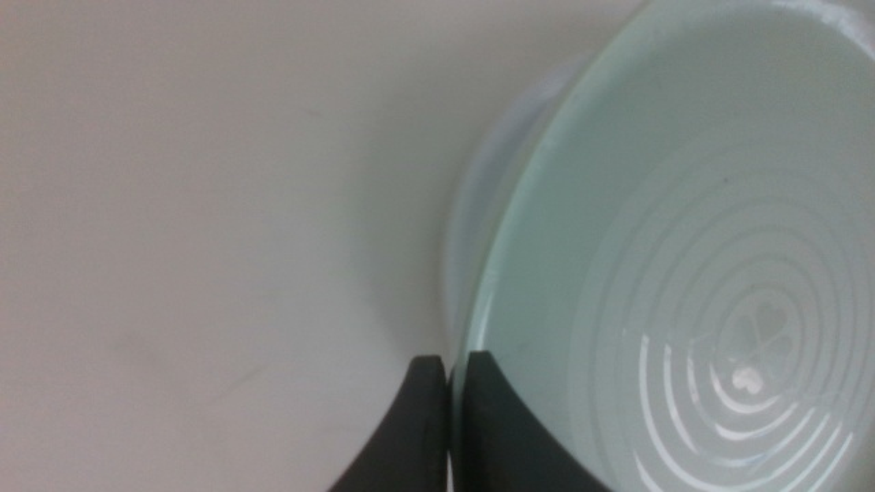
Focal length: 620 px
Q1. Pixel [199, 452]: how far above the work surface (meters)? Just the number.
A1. 0.000

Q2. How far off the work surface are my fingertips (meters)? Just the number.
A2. 0.134

